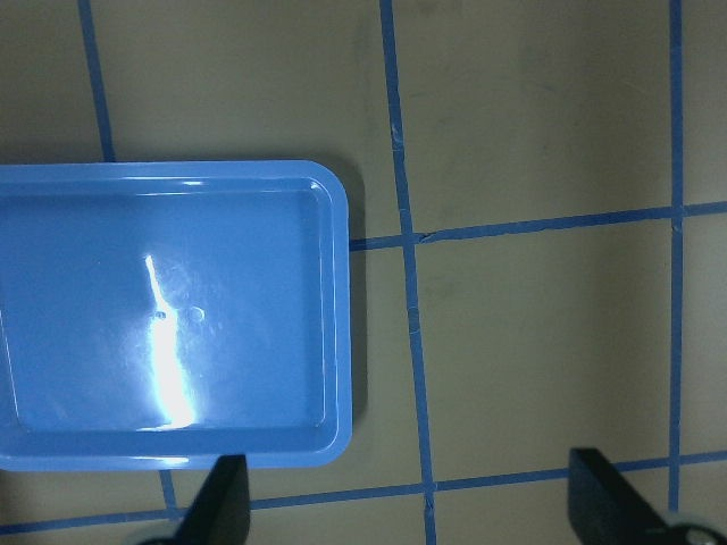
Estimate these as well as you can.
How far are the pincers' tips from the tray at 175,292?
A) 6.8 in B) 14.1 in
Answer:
B)
